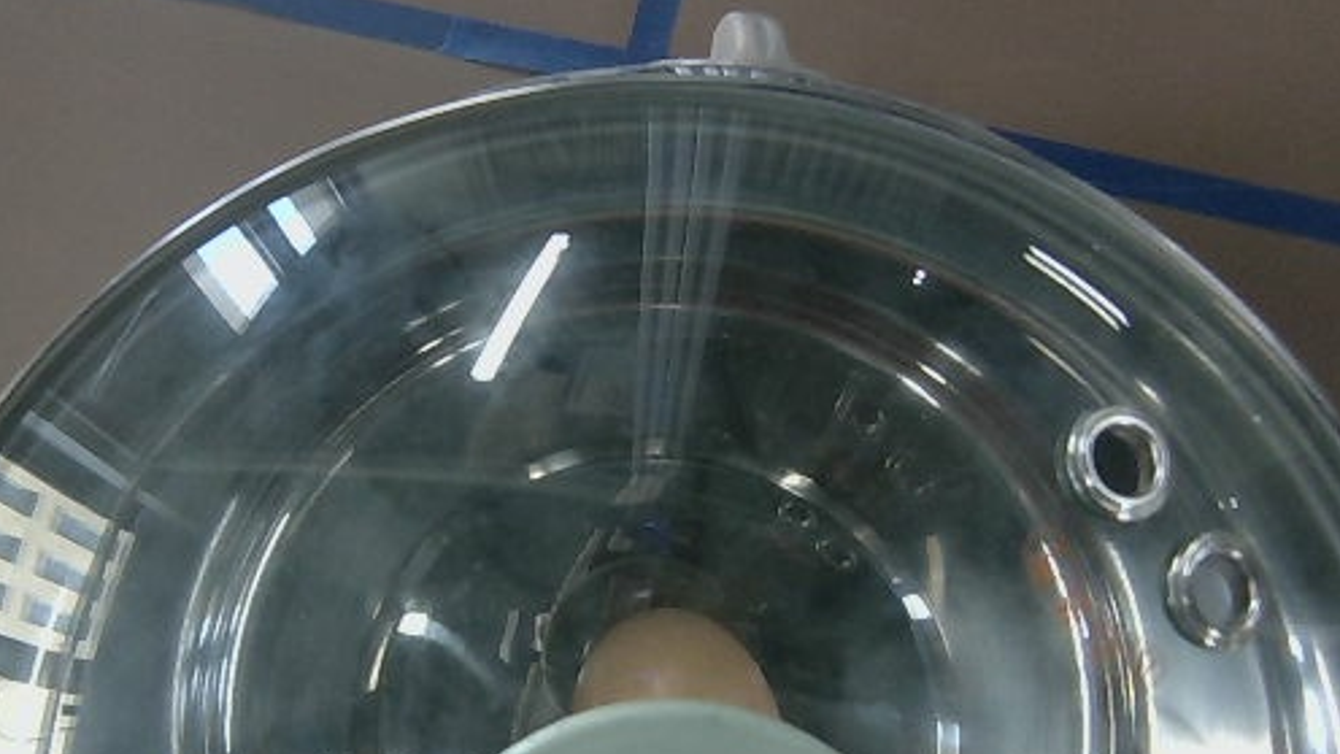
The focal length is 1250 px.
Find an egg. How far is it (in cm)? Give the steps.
Pixel: (668, 660)
Edge pixels: (586, 659), (759, 666)
Apparent size = √((759 - 586)² + (666 - 659)²) = 173 px
Real size ≈ 3.7 cm
Depth = focal length × real size / apparent size = 1250 × 3.7 / 173 = 26.7 cm
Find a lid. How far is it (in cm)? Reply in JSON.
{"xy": [328, 544], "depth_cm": 25.9}
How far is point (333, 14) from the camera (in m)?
0.314
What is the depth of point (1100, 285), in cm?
20.3
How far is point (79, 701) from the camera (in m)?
0.205
